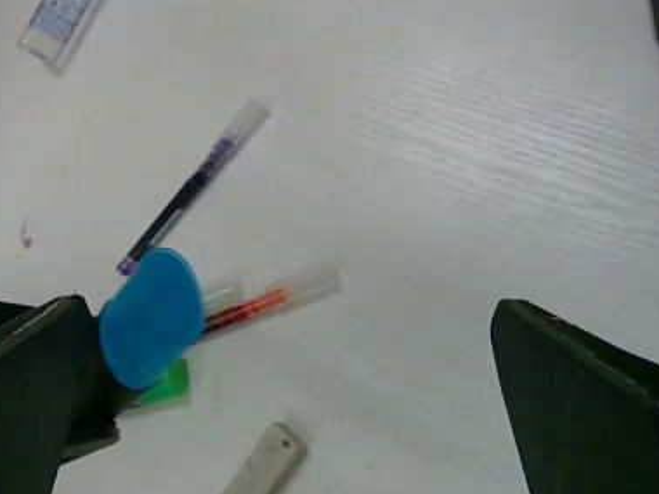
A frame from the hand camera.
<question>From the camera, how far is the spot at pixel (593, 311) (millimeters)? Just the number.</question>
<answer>302</answer>
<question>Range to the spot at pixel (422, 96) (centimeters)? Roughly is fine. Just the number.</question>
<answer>36</answer>
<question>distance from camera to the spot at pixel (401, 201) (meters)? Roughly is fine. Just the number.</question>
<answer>0.35</answer>
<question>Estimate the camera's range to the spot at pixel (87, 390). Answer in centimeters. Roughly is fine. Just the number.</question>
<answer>18</answer>
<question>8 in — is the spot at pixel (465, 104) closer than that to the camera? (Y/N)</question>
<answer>N</answer>
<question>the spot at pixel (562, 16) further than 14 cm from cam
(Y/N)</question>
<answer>Y</answer>
